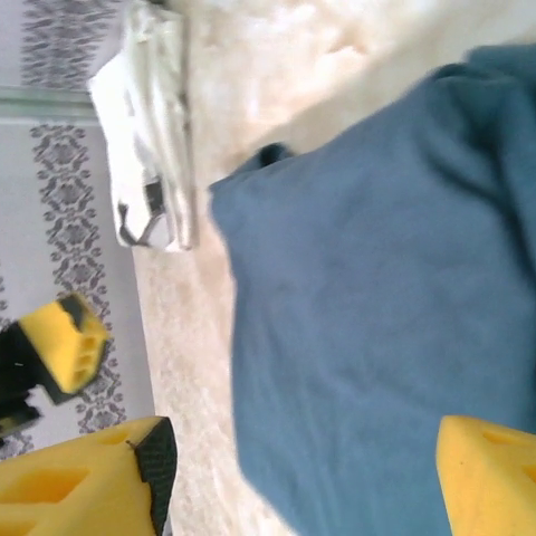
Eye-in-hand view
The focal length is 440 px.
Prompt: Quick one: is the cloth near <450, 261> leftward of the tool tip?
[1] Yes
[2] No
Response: 2

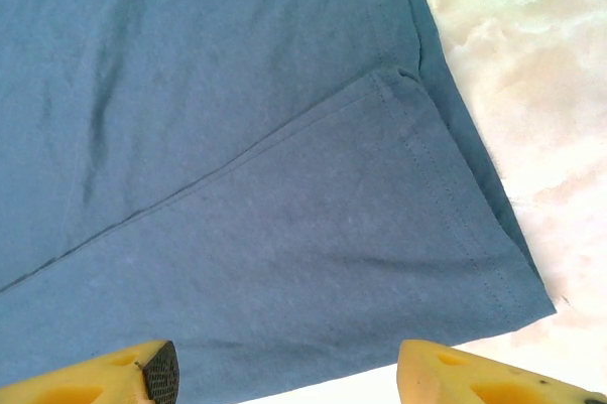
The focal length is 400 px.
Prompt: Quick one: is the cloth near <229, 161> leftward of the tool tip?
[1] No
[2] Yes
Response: 2

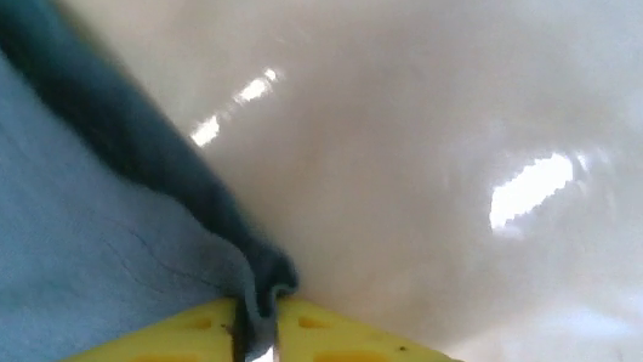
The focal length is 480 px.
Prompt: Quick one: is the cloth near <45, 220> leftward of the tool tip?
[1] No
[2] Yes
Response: 2

